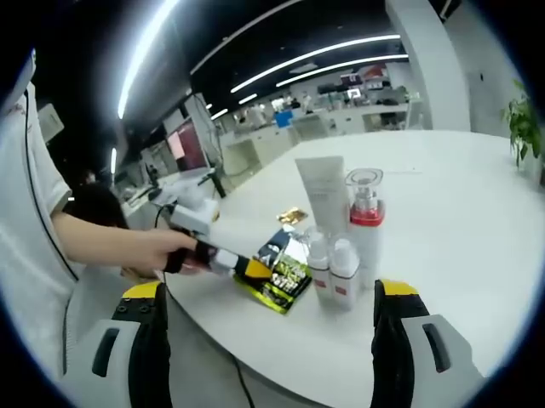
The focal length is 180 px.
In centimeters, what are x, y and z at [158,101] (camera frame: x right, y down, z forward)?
(-47.1, -43.9, 56.6)

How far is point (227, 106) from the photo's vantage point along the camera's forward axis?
445.6 cm

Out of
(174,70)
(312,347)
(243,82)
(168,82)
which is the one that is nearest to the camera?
(312,347)

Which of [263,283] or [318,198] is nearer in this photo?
[318,198]

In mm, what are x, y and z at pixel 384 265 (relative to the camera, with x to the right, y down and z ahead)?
(182, 97, 233)

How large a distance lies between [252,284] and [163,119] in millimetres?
762

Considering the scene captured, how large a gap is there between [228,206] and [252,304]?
1.501 ft

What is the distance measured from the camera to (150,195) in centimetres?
78.4

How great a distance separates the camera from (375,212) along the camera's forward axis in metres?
0.161

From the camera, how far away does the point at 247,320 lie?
24.1cm

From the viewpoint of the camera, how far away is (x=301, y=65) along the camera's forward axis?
11.978 feet

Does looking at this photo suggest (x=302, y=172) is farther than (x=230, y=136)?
No

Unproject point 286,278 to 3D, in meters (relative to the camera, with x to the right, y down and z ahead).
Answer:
(0.028, 0.122, 0.281)

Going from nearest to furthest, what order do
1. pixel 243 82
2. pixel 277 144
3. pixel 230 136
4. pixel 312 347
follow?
pixel 312 347 < pixel 277 144 < pixel 230 136 < pixel 243 82

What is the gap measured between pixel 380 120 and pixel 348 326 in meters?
3.226

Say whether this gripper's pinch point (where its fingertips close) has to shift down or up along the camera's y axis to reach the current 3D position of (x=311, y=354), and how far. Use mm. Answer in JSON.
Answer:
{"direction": "down", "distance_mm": 132}

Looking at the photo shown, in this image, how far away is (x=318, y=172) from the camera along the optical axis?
192mm

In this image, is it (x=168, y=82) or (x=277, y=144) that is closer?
(x=168, y=82)

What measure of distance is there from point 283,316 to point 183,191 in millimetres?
247

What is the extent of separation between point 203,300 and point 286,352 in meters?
0.198

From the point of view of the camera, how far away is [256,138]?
9.695ft

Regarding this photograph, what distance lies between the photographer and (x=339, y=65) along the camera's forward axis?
11.048 ft

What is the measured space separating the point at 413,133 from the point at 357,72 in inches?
167.78

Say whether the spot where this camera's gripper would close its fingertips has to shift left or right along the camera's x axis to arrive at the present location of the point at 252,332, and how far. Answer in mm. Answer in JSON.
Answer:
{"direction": "left", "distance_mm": 37}

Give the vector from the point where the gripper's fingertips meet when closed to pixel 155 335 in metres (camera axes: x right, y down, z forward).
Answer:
(-0.064, 0.005, -0.074)

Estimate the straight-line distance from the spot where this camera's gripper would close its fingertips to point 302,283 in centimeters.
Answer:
16.2

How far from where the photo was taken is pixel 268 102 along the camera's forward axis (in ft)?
14.433
